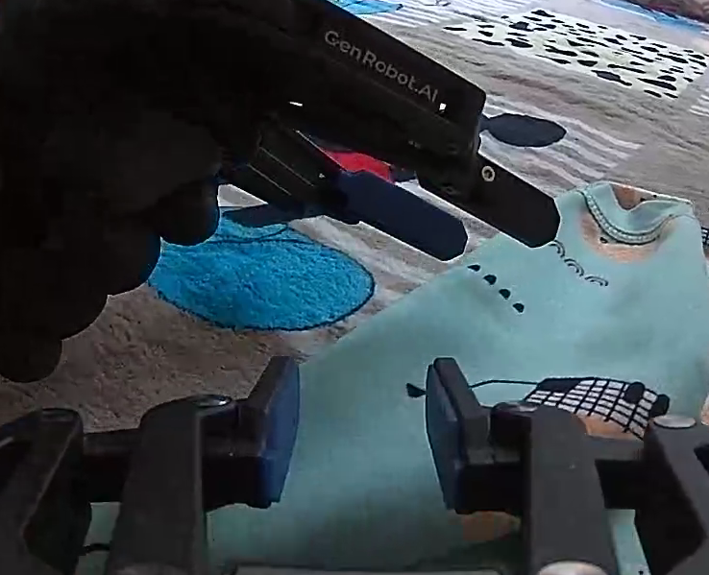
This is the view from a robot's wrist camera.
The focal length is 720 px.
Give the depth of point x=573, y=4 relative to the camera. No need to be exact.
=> 1.02 metres
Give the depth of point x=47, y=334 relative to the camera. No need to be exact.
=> 0.20 metres
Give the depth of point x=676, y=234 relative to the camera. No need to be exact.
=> 0.30 metres
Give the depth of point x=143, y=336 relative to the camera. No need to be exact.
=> 0.27 metres
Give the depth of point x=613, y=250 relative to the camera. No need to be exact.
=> 0.31 metres
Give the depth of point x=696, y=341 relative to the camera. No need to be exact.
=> 0.25 metres
